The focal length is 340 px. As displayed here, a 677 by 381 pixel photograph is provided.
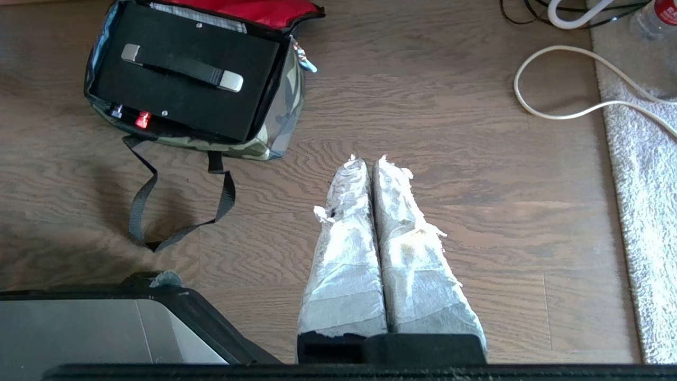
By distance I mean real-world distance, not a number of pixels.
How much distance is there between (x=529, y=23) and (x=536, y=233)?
1.322 feet

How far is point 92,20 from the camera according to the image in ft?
2.326

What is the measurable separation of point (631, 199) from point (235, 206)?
722 mm

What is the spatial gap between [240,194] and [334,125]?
221mm

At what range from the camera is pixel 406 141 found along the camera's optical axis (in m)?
0.639

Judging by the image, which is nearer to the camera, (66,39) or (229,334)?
(229,334)

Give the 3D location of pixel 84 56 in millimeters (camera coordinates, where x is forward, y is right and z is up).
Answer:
(699, -518, 279)

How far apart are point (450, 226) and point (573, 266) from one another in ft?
0.744

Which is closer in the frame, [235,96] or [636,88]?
[235,96]

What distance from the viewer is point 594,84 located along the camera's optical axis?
63.0 centimetres

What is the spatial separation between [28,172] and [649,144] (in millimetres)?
1178

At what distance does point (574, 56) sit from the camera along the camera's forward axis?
63.8 centimetres

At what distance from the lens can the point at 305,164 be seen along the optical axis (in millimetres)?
644

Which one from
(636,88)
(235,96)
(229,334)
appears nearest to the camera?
(229,334)

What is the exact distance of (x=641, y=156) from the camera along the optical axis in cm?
61.4

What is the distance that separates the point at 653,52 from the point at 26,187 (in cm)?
121.9

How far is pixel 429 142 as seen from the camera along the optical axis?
636 mm

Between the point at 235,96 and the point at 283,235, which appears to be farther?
the point at 283,235

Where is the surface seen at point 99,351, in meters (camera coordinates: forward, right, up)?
(0.375, -0.261, -0.174)

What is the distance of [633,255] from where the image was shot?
60.5 centimetres

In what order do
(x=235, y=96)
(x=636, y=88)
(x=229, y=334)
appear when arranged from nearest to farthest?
(x=229, y=334) → (x=235, y=96) → (x=636, y=88)

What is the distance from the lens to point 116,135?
67.2 centimetres

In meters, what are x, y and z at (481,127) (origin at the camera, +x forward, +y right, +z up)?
(0.634, 0.267, 0.120)
